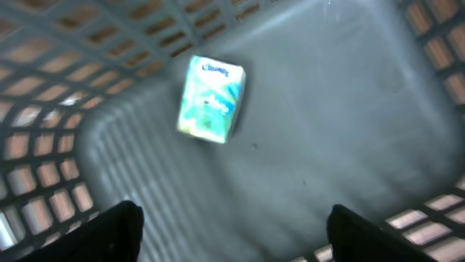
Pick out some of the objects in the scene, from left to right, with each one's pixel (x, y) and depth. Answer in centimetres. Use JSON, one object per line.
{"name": "blue green tissue pack", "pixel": [213, 92], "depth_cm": 21.9}
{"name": "gray plastic basket", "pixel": [357, 105], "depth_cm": 23.4}

